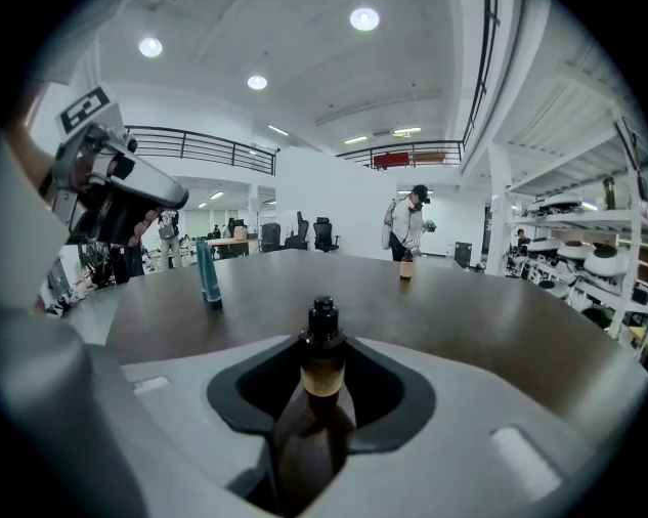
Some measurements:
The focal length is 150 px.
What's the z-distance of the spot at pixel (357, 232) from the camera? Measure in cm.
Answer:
372.9 cm
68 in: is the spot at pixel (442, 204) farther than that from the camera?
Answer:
yes
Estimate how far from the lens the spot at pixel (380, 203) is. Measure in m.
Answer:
3.348 m
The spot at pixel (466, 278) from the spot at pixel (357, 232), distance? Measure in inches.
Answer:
135.7 in
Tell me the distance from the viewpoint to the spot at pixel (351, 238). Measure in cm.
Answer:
383.0 cm
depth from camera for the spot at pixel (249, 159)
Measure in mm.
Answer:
4376 mm
